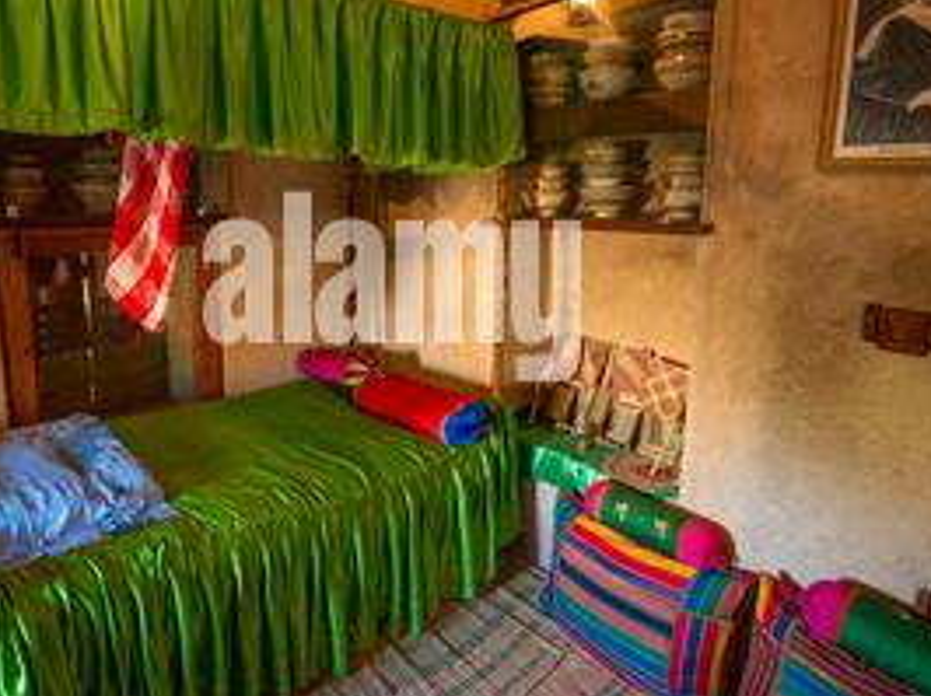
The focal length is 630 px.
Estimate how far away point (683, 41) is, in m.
1.942
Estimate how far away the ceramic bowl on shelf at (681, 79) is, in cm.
198.6
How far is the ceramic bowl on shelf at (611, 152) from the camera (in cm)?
222.7
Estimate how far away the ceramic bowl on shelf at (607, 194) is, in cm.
222.9
